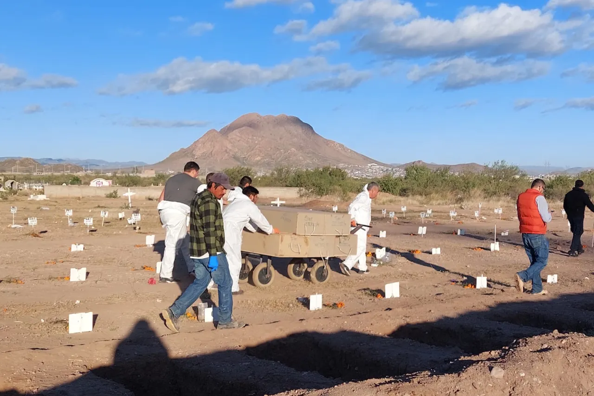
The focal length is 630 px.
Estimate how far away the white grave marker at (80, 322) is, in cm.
816.4
